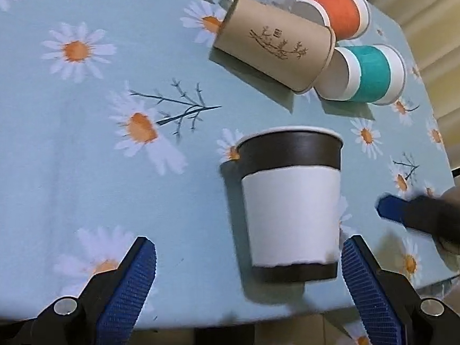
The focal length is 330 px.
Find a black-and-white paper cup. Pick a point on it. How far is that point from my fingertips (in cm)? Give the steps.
Where the fingertips would meet: pixel (251, 244), depth ≈ 13.1 cm
Black-and-white paper cup: pixel (289, 166), depth ≈ 18.9 cm
Ahead = object depth − fingertip depth = 18.9 − 13.1 = 5.8 cm
Right of the fingertips ≈ 2.2 cm
Down from the fingertips ≈ -3.1 cm
Distance = √(ahead² + right² + down²) = √(5.8² + 2.2² + (-3.1)²) = 6.9 cm
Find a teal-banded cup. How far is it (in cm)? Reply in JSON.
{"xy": [359, 72], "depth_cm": 30.4}
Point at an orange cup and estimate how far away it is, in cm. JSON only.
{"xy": [339, 8], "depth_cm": 32.6}
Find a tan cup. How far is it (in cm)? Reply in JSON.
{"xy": [286, 46], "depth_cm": 25.4}
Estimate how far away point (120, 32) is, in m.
0.229
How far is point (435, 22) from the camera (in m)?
0.986
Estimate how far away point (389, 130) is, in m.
0.403
